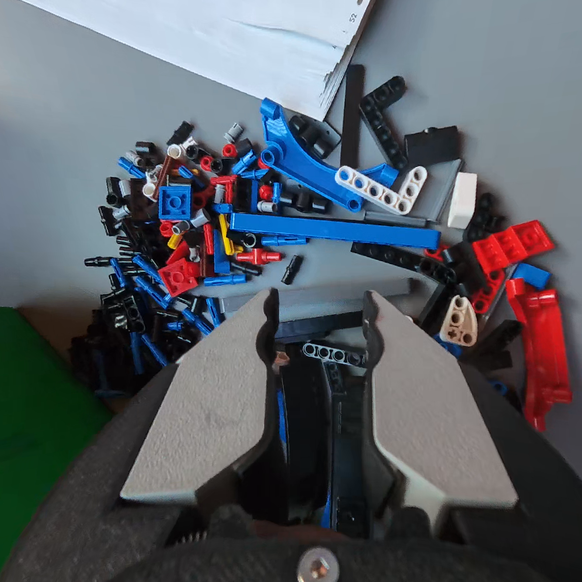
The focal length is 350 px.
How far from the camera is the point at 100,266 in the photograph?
0.718 feet

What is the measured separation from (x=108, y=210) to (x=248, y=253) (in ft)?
0.28

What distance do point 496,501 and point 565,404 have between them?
14.6 cm

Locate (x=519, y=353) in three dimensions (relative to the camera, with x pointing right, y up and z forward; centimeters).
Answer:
(11.7, -3.3, 16.5)

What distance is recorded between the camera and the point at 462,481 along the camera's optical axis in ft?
0.19

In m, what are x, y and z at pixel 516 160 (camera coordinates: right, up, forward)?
(0.110, 0.061, 0.167)

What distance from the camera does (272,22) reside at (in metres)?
0.19

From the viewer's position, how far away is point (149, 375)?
205 mm

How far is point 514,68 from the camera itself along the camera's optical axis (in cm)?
16.7

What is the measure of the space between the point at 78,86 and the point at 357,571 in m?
0.26

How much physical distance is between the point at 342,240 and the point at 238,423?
0.394 feet

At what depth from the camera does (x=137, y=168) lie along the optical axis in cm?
20.8

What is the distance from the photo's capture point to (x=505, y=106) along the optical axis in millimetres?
168

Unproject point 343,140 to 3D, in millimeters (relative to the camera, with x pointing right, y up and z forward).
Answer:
(28, 73, 183)

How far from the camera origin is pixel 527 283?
0.16 metres

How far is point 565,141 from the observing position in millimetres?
161
